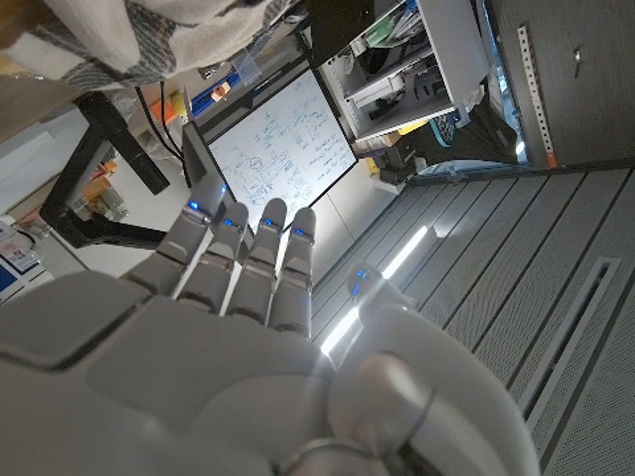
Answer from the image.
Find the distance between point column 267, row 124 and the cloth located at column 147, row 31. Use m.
1.941 metres

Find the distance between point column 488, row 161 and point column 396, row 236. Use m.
0.888 metres

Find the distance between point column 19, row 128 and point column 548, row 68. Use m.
2.427 metres

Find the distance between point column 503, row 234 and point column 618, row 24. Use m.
1.082 metres

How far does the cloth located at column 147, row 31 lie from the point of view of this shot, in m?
Looks like 0.229 metres.

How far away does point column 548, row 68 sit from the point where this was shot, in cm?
184.7 centimetres from the camera.

